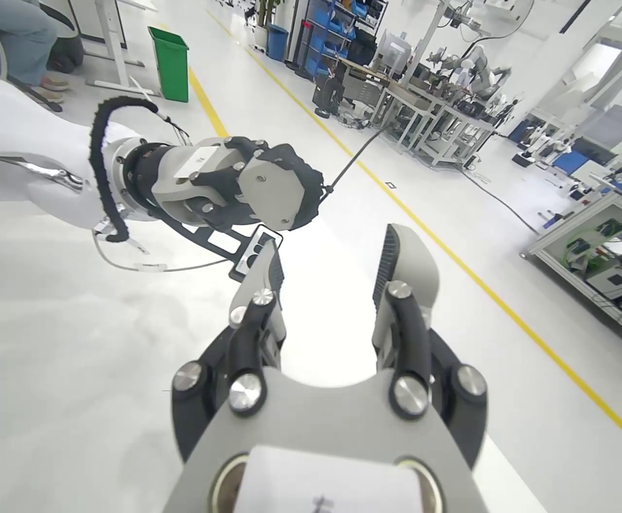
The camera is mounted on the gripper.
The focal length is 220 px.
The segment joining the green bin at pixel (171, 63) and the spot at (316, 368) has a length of 2.7 m.
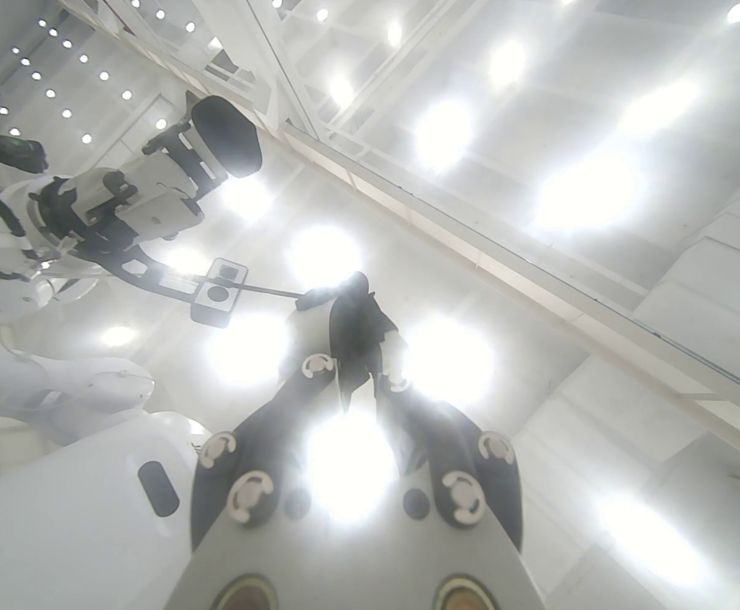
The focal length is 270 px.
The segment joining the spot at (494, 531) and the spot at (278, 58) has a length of 6.1 m.
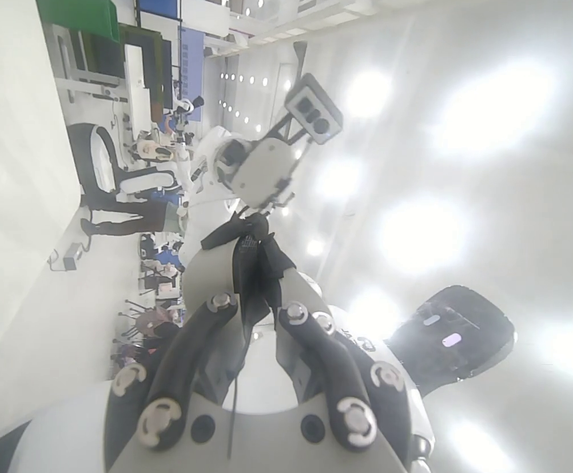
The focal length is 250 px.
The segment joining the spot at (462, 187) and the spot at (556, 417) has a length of 3.7 m.
